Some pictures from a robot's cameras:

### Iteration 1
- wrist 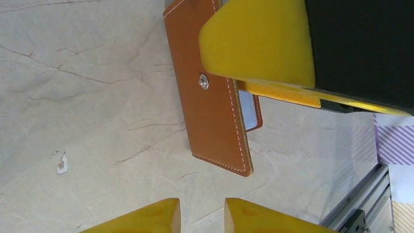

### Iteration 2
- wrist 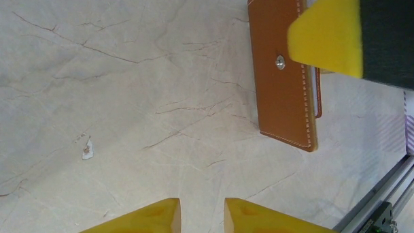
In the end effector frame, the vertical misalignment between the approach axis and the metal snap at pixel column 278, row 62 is 23 millimetres up.

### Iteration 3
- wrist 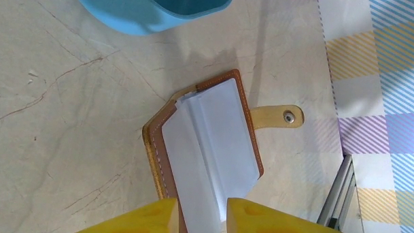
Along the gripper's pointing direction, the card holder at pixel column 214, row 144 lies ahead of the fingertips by 98 millimetres.
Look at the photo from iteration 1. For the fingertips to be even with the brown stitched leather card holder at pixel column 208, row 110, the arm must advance 79 millimetres.
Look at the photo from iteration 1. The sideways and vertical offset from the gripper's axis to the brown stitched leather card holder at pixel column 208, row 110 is 4 millimetres to the right and 1 millimetre up.
